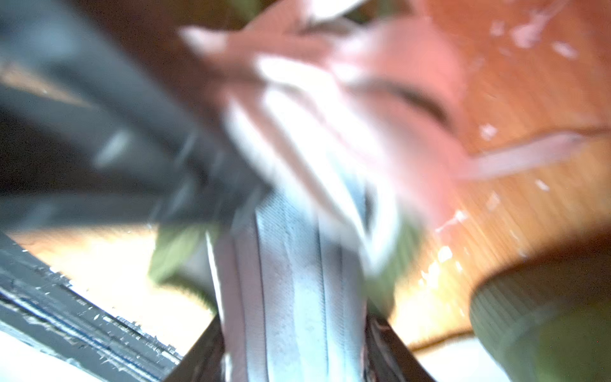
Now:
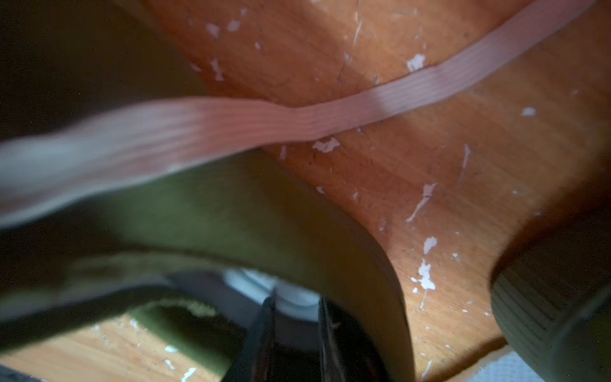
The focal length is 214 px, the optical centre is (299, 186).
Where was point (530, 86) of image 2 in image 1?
[549, 170]
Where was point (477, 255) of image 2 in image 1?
[472, 269]
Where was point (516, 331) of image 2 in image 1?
[483, 323]
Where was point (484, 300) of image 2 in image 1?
[463, 301]
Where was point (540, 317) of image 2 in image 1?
[504, 316]
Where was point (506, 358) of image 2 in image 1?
[464, 342]
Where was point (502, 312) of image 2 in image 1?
[476, 310]
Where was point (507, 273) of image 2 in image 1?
[489, 286]
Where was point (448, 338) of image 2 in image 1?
[428, 322]
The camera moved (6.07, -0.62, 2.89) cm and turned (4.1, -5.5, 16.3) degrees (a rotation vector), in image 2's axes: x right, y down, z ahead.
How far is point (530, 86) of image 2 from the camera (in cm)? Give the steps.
In image 1: (549, 170)
Lens distortion: small, but non-square pixels can throw off triangulation
Depth ≈ 8.4 cm
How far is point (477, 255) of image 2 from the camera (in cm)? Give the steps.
In image 1: (472, 269)
Lens distortion: small
Without the rotation = (472, 269) rotated by (-4.1, 5.5, -16.3) degrees = (535, 234)
Parallax in x = 535 - 477 = 58 px
Pixels from centre = 535 - 299 = 236 px
Depth = (focal length * move right - pixels from centre * move ahead) / parallax = (214 * 6.07 - 236 * 2.89) / 58 = (1298.98 - 682.04) / 58 = 616.94 / 58 = 10.6 cm
